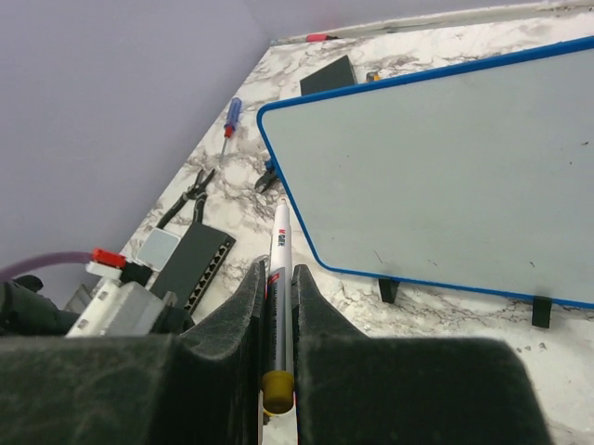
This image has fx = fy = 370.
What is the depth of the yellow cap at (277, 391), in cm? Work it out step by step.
Actual size ≈ 1.0 cm
Endpoints: (277, 370), (277, 413)
Apparent size = 413 − 370 = 43 px
Distance = focal length × actual size / apparent size = 370 × 1.0 / 43 = 8.6 cm
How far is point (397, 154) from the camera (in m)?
0.296
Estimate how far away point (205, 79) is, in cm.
84.4
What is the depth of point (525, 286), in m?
0.312
